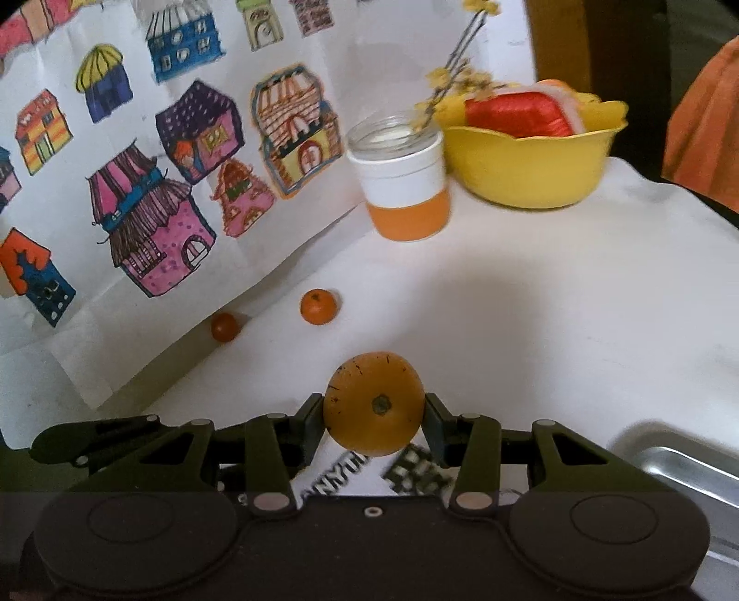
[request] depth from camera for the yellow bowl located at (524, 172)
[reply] 25.5 centimetres
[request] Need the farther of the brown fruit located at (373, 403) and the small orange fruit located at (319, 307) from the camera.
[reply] The small orange fruit
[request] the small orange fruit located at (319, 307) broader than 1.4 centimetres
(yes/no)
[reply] Yes
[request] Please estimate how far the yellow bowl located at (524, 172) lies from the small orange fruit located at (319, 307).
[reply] 20.6 centimetres
